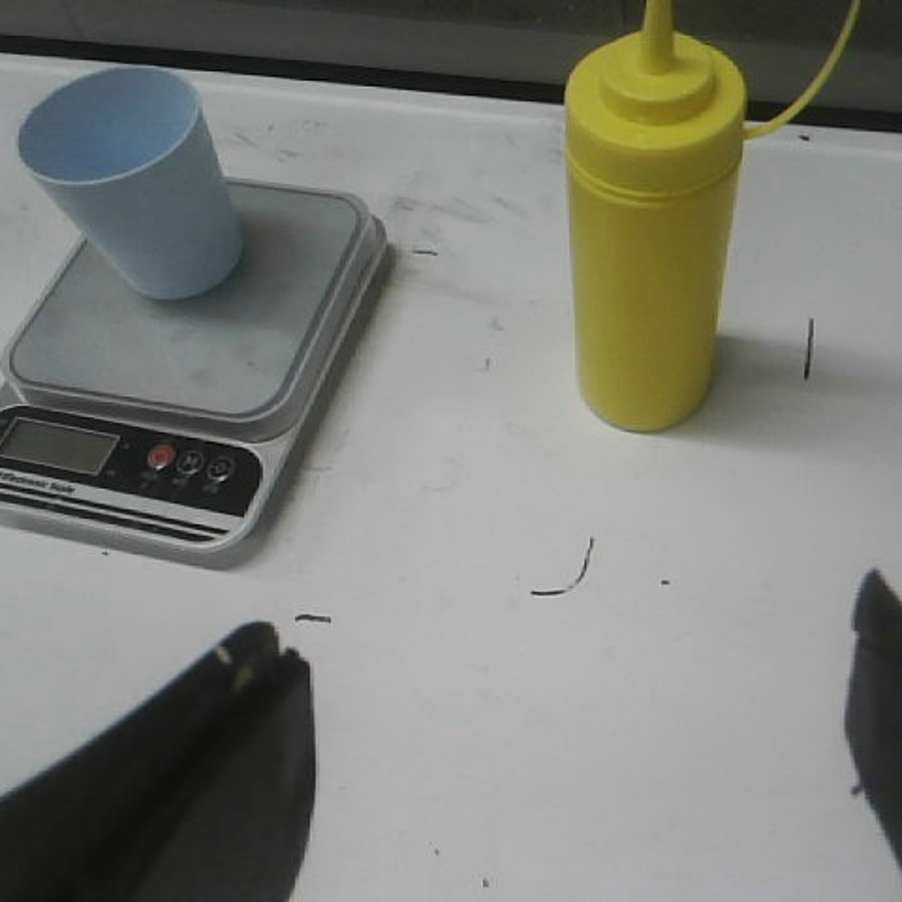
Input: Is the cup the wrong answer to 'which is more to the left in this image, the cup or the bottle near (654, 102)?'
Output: no
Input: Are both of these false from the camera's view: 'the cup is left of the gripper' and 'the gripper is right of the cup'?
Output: no
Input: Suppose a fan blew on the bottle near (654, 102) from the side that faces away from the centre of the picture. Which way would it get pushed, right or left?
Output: left
